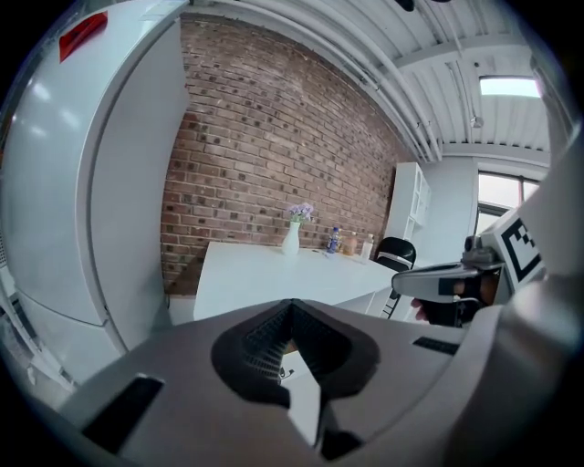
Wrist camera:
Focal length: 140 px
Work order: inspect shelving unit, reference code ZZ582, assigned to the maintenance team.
Please report the distance between the lens and the spot at pixel column 300, row 250. Report lengths in centimetres. A rough figure will do. Number only. 101
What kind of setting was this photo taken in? It was taken indoors, in a bright room with an exposed brick wall and white pipes along the ceiling.
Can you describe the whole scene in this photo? A wide-angle view past a gripper shows a room with a brick wall and a white table holding a vase of flowers and a few bottles. A tall, glossy, pale cabinet or fridge stands on the left, and a second gripper-like device with a black-and-white square marker is on the right. Behind it are a dark chair, a white cabinet and a window.
What's the depth of the desk at pixel column 274, row 273 in this frame in centimetres? A rough figure will do. Number only. 57
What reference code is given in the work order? ZZ582
Give me the range from the camera to the spot at pixel column 403, row 269. Report lengths in centimetres. A rough figure will do. Number only. 123
So how far away from us is the spot at pixel column 385, row 178 in this picture in centimetres? A rough figure will do. Number only. 144
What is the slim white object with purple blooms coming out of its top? It is a white vase holding purple flowers.
